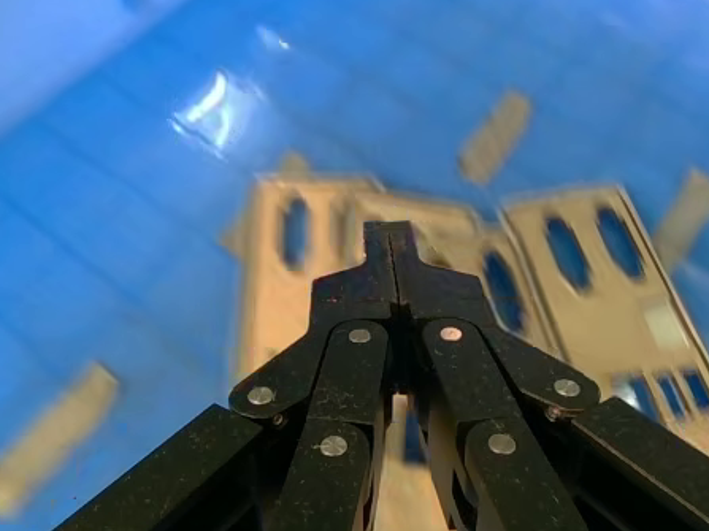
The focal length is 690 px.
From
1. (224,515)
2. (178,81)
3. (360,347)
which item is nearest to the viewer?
(224,515)

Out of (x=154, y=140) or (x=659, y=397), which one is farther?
(x=154, y=140)

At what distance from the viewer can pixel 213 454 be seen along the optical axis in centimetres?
9.1

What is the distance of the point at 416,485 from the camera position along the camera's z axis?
7.63 inches

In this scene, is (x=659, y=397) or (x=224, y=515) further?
(x=659, y=397)

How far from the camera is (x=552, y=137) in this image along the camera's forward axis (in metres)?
0.257

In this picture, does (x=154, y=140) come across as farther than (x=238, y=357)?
Yes

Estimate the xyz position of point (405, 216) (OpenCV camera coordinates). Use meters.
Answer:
(0.017, -0.017, 0.238)

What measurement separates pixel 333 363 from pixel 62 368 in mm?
131

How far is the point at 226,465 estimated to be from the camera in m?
0.090

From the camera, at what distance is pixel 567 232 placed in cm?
23.4

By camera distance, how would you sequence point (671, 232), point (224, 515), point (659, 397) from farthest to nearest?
point (671, 232)
point (659, 397)
point (224, 515)

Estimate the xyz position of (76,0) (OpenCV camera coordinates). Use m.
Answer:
(-0.106, -0.101, 0.256)

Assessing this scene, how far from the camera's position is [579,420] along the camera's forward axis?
98mm

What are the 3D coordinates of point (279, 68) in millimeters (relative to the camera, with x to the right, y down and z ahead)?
(-30, -79, 274)

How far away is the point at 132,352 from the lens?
0.692ft

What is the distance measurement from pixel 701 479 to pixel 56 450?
0.555 ft

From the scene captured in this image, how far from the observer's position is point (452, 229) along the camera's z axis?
235 mm

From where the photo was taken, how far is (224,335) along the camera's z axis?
21.5 centimetres

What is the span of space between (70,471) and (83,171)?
107 mm

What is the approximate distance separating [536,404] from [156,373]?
136mm

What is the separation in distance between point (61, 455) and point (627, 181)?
0.205m

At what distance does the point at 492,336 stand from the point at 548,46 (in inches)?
7.92
